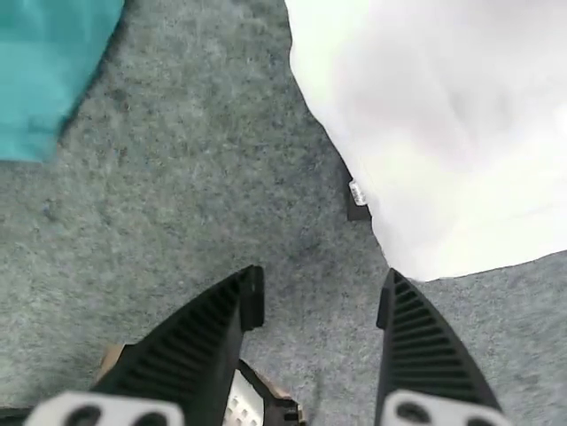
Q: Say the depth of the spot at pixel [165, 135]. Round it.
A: 21 centimetres.
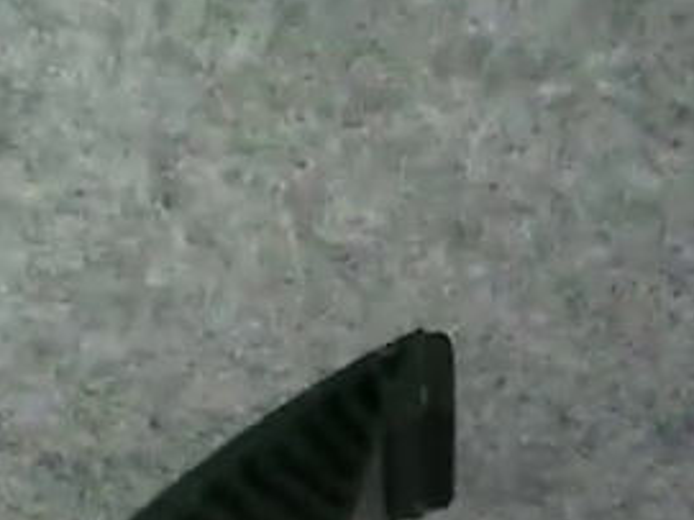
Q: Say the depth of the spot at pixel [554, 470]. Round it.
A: 24 centimetres.
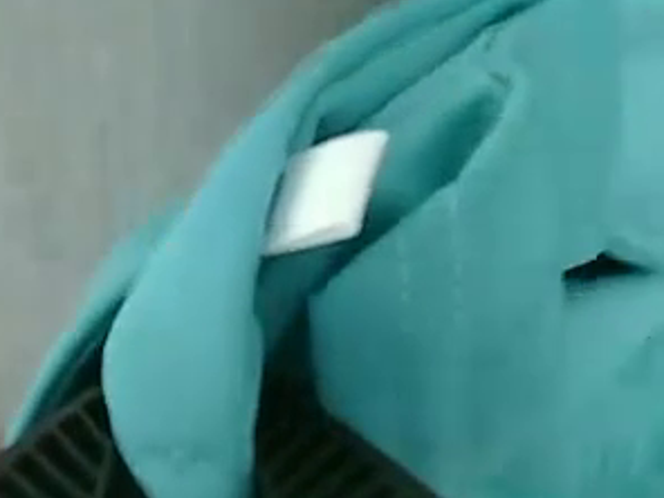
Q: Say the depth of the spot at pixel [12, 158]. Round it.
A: 29 centimetres.
